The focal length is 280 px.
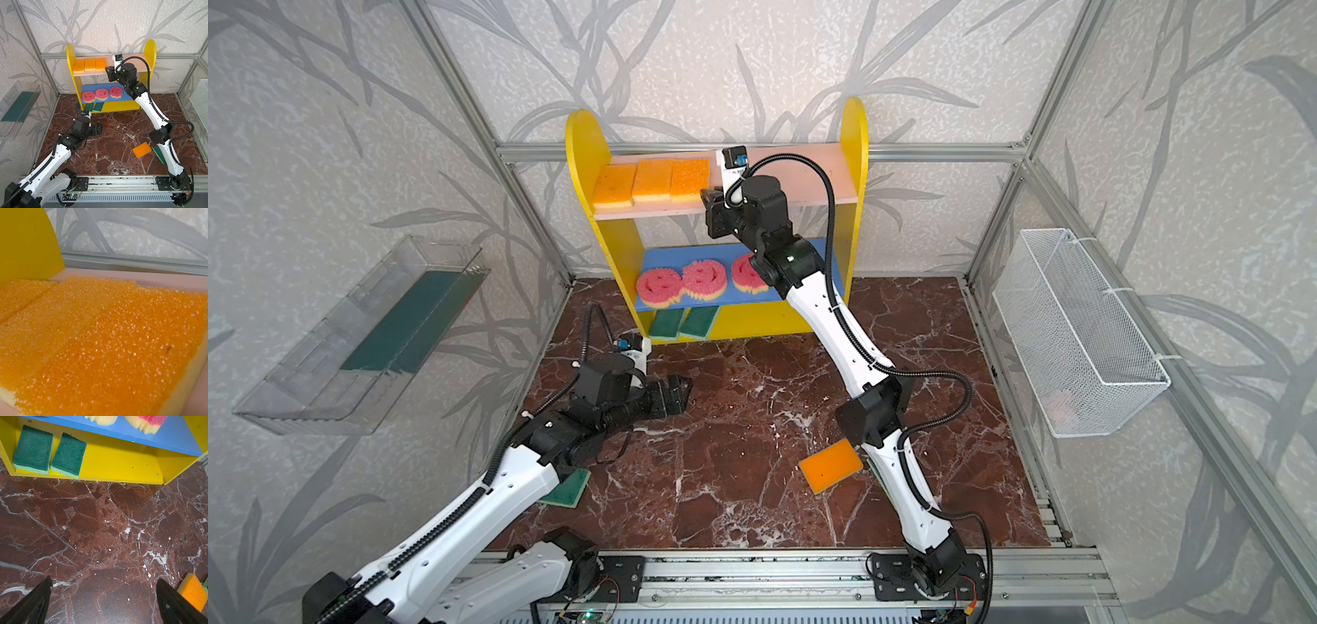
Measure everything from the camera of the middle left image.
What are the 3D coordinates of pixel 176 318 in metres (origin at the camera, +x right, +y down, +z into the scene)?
(0.042, 0.003, 0.159)

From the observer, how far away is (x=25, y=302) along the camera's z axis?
0.766 feet

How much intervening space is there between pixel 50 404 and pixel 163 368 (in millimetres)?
53

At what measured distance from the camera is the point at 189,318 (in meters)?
0.156

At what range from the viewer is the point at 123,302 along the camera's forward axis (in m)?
0.190

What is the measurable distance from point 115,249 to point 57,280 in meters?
0.118

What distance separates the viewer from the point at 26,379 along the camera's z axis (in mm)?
154

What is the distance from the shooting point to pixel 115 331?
0.541 ft

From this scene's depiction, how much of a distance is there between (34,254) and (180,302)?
19.2 cm

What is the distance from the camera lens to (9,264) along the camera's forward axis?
29.1 centimetres

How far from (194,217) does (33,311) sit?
0.655 feet

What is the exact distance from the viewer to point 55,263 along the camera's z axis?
0.337 m

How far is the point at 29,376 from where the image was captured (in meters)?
0.154

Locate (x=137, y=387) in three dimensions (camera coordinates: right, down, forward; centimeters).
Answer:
(1.5, 3.1, 12.5)

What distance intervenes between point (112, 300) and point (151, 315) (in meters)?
0.038

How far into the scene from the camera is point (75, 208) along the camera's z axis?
1.369ft

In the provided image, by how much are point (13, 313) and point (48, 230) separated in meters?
0.133

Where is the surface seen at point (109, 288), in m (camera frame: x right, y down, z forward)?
(0.005, -0.017, 0.217)
